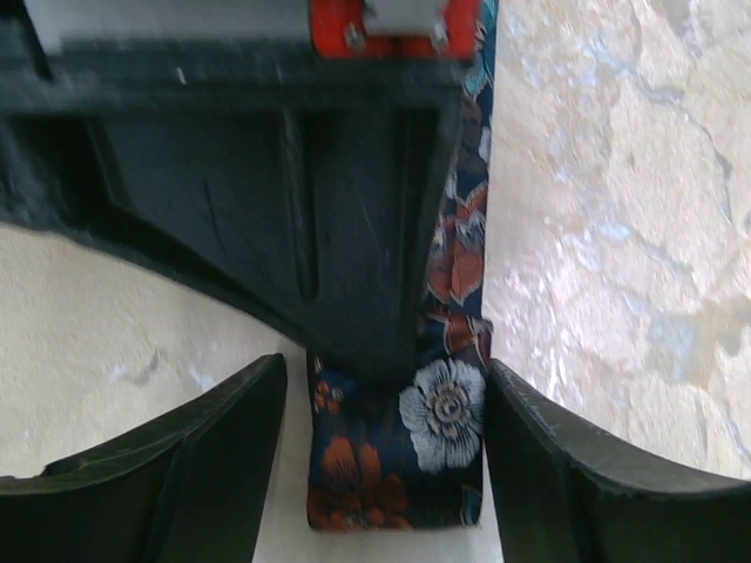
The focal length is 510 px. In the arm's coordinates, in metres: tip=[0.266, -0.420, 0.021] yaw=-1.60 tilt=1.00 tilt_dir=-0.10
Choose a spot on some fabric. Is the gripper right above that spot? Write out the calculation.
Fabric: pixel (397, 431)
Spot straight below the gripper: (378, 367)
Offset right in the image ≈ 0.005 m
Offset up in the image ≈ -0.018 m
Image right, in the arm's axes = (cos(yaw), sin(yaw)) = (cos(-1.60), sin(-1.60)) = (-0.029, -1.000)
Image up, in the arm's axes = (-sin(yaw), cos(yaw)) = (1.000, -0.029)
Move = offset right × image right + offset up × image up = 0.005 × (-0.029, -1.000) + (-0.018) × (1.000, -0.029) = (-0.018, -0.004) m
Target = tip + move = (0.266, -0.420) + (-0.018, -0.004) = (0.248, -0.424) m
Length of the move = √((-0.018)² + (-0.004)²) = 0.018 m
Lined up (within 0.02 m)? 0.018 < 0.02, so yes
